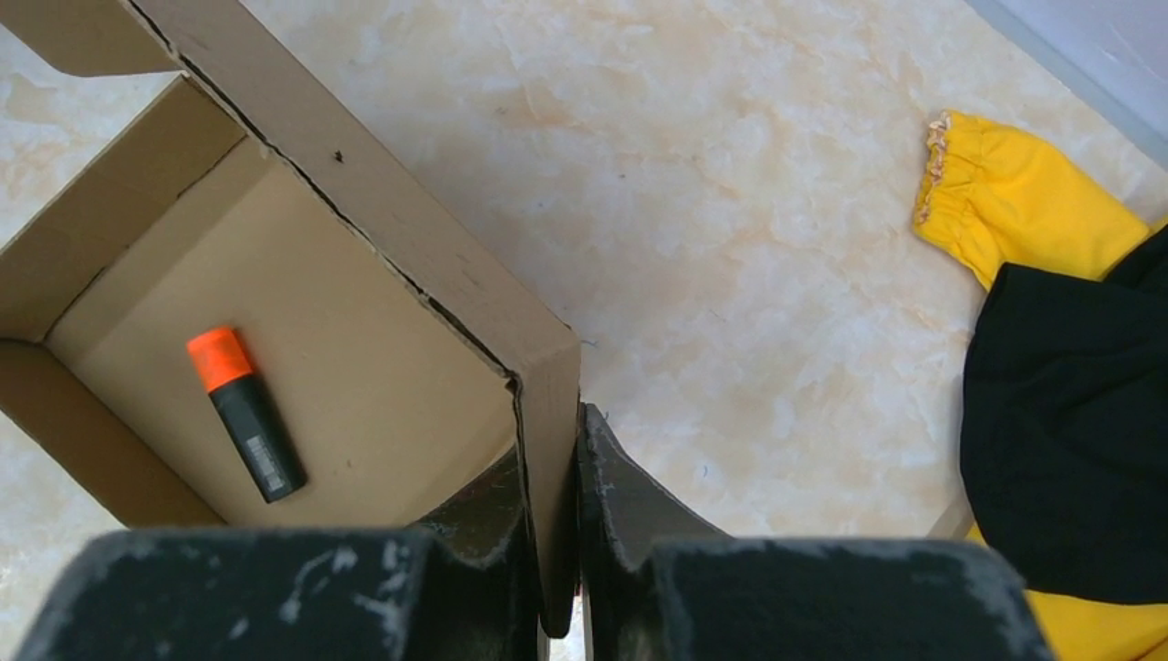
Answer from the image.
**What's the biggest dimension of the orange-and-black marker? (in centimeters) Number only.**
10.3

**I'd like the distance from the camera to the orange-and-black marker. (in centimeters) Number only.**
33.9

**Tell me the distance between the camera and the box. (in centimeters) Number only.**
36.6

